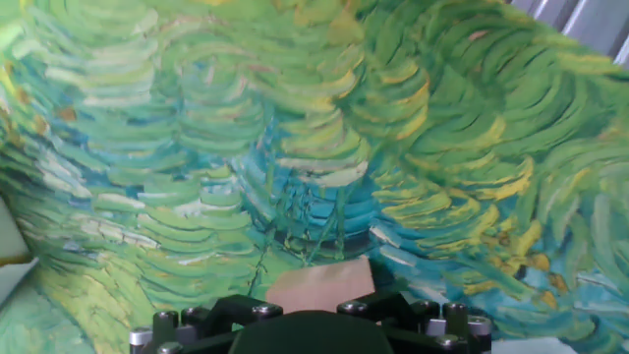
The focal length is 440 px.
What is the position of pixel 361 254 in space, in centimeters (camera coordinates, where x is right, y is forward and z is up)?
(2.9, 29.8, -5.5)

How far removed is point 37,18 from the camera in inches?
12.73

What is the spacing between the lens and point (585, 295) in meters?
0.288

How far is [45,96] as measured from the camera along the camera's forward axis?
0.320 m

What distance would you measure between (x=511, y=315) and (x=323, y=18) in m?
0.234

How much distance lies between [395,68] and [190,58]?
0.143 m

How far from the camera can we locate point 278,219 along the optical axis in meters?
0.303

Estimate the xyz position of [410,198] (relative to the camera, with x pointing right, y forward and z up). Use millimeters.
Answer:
(62, 297, -17)

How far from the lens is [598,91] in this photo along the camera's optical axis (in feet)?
0.953

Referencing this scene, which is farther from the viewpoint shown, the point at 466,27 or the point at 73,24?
the point at 73,24

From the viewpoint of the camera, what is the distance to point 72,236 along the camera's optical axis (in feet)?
1.025

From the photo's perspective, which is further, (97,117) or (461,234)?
(97,117)

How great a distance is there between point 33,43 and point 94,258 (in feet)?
0.529

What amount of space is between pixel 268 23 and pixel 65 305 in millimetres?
242

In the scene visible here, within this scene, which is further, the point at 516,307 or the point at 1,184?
the point at 1,184

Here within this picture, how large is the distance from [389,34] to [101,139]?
8.42 inches

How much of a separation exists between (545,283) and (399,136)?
0.134 metres

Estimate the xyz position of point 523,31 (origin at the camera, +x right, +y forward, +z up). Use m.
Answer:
(0.136, 0.296, 0.093)

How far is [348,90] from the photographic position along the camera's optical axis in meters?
0.303

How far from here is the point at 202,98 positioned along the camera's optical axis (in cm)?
31.1

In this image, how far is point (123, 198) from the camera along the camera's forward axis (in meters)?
0.312
